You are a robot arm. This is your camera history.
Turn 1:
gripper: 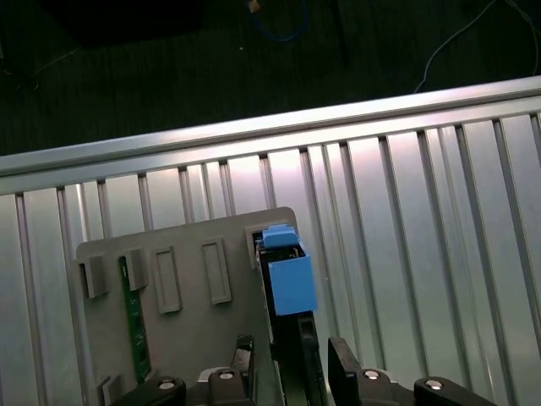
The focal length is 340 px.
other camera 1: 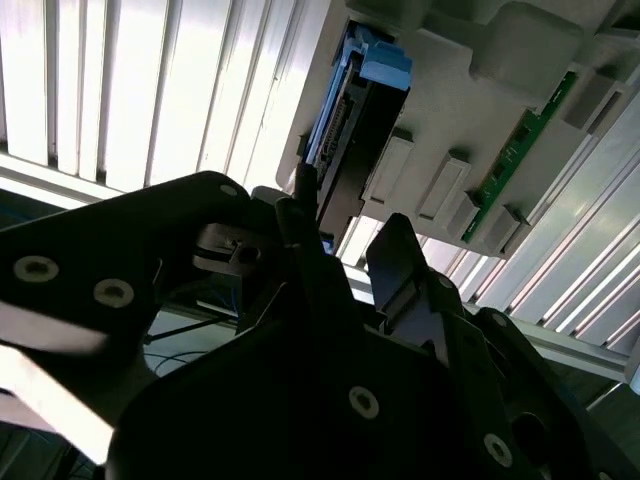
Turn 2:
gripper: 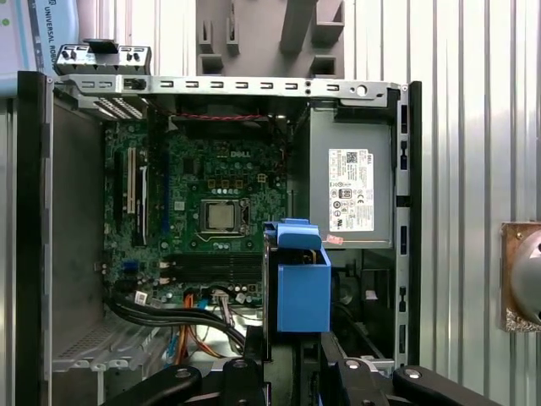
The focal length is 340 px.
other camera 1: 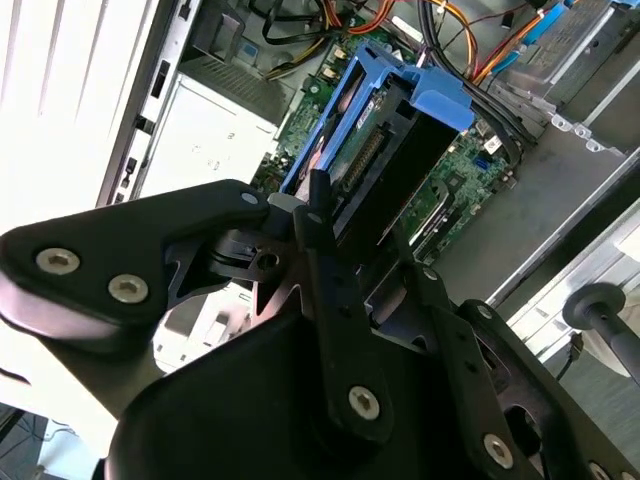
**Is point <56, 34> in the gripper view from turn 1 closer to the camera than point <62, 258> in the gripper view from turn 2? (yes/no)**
no

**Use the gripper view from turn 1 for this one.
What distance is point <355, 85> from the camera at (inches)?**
45.8 inches

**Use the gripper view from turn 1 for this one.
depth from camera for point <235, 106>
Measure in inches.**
44.6 inches

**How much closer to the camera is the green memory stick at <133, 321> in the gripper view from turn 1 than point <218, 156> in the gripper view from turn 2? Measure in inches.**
6.3 inches

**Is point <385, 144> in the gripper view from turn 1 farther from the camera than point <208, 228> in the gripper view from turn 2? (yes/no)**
no

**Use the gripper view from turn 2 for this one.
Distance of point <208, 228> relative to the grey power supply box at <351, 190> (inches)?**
8.2 inches

